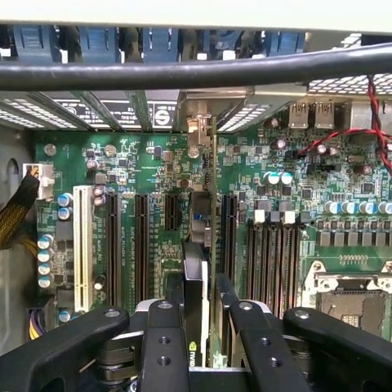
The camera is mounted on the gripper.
Prompt: Taking depth into account, what's the distance between the green motherboard seen at (321, 204) and the CPU socket seen at (350, 295) in centimetres? A rough figure will do.
Response: 7 centimeters

Prompt: Taking depth into account, what's the distance between pixel (315, 248) and pixel (302, 284) in centimetres? A rough figure will do.
Response: 3 centimeters

Prompt: Taking depth into account, what's the distance between pixel (166, 161) and pixel (203, 151) in centimetres? A rough figure will do.
Response: 3 centimeters

Prompt: Taking depth into account, what's the distance between pixel (348, 259) and pixel (247, 307) in centimetres? A rough figure will do.
Response: 16 centimeters

Prompt: Which is farther from the spot the photo was taken from, pixel (349, 360) or pixel (203, 151)?
Response: Pixel (203, 151)

